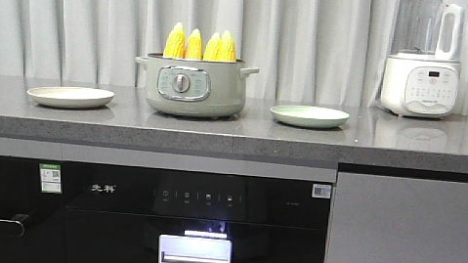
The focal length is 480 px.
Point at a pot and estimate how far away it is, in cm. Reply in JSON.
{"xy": [191, 87], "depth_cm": 116.0}
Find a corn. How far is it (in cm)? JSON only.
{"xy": [176, 42], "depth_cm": 126.1}
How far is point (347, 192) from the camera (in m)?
1.044
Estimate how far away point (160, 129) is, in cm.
104.0
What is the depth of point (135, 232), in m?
1.122
